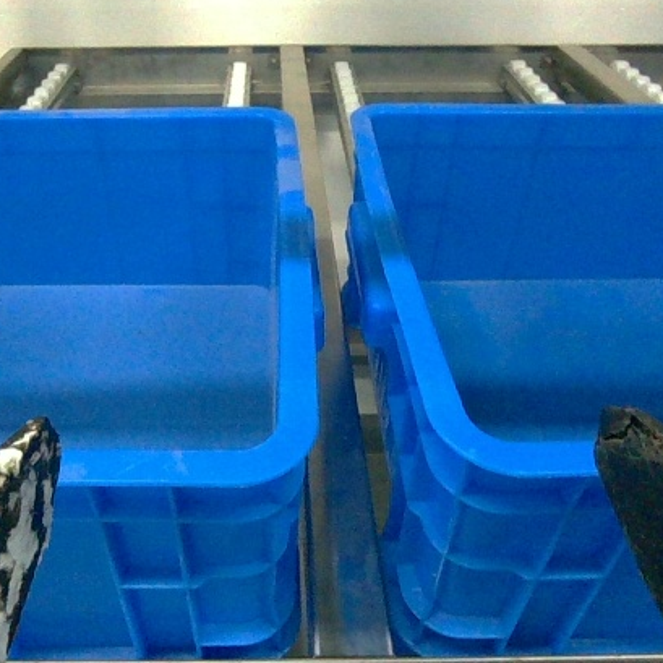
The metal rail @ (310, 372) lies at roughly 260 mm from the camera.
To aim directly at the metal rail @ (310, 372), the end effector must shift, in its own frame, down.
